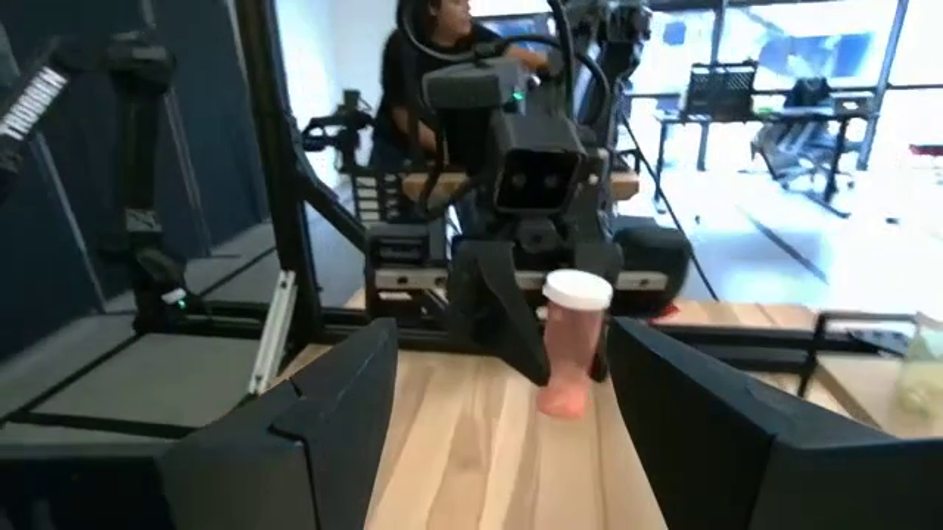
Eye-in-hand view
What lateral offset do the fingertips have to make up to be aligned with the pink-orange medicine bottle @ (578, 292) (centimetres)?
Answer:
Roughly 3.3 centimetres right for the pink-orange medicine bottle @ (578, 292).
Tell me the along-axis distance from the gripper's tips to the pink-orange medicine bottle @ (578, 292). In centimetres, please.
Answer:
7.9 centimetres ahead.
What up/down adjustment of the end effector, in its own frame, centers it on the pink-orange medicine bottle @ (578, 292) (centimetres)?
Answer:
The TCP, moving up or down in the gripper's frame to center on the pink-orange medicine bottle @ (578, 292), needs to go 2.4 centimetres down.
